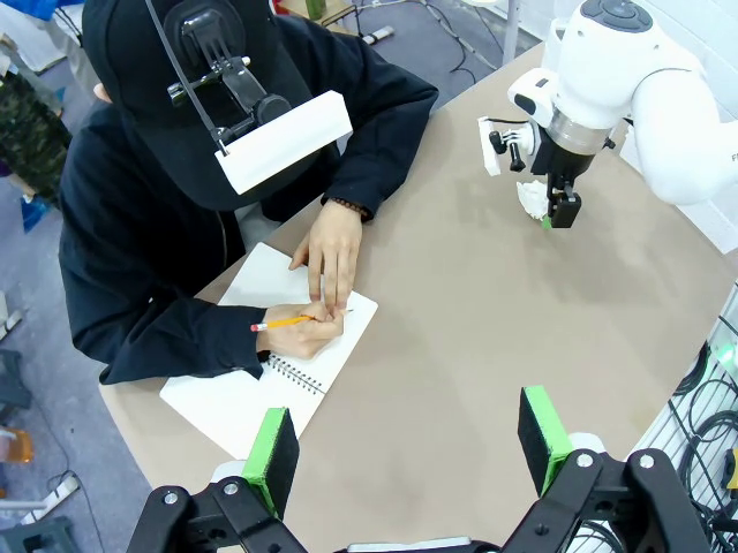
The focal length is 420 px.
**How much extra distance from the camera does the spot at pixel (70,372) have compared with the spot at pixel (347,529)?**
About 99.9cm.

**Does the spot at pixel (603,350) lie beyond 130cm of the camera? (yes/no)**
No.

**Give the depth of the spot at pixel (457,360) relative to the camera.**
About 53.3cm.

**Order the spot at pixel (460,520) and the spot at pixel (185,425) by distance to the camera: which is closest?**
The spot at pixel (460,520).

